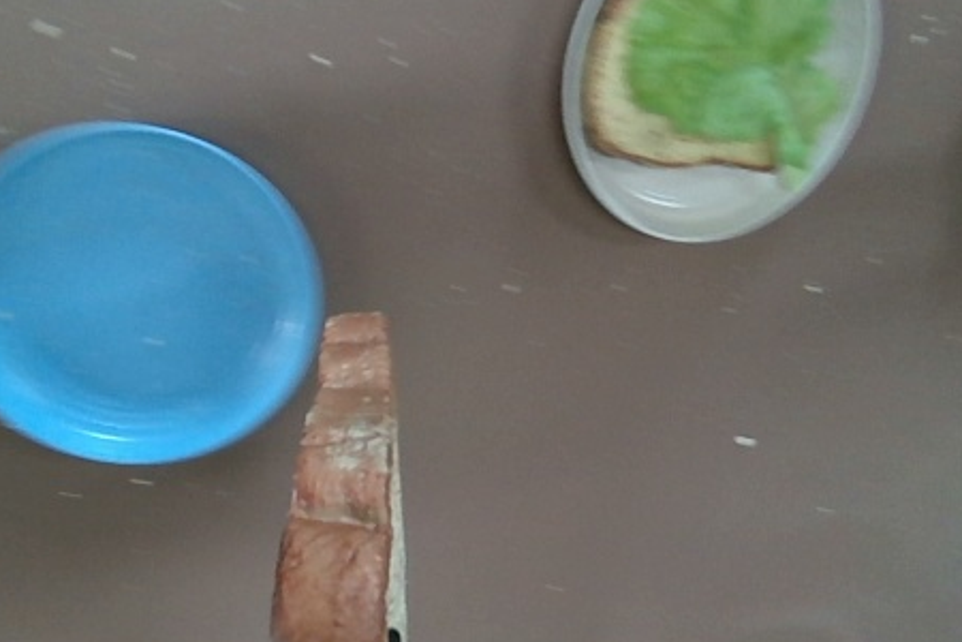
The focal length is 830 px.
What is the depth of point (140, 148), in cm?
42.7
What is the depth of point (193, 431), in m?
0.500
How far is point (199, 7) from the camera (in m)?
0.419
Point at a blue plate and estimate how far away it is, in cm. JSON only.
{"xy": [127, 298], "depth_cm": 46.8}
